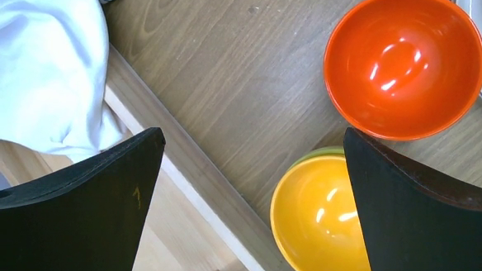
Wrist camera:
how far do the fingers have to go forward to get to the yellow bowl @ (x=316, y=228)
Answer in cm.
1.0 centimetres.
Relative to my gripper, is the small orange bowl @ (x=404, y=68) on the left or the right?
Right.
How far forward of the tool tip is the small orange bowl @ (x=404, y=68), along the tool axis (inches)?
4.0 inches.
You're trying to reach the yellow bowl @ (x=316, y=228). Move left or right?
Right.
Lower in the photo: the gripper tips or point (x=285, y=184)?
Point (x=285, y=184).
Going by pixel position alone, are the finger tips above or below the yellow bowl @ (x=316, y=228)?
Above.
